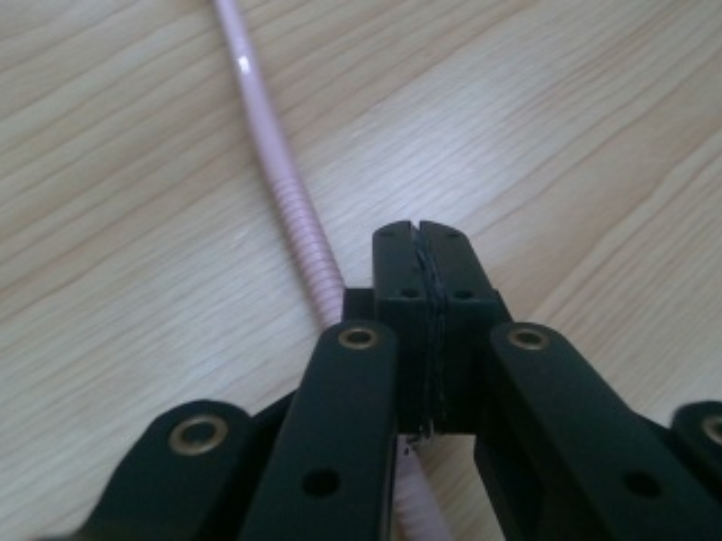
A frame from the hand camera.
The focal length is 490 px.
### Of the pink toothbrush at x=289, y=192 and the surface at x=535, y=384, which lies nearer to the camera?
the surface at x=535, y=384

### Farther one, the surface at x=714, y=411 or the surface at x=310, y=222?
the surface at x=310, y=222

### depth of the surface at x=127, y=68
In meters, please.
0.129 m

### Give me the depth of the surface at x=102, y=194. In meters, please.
0.117 m

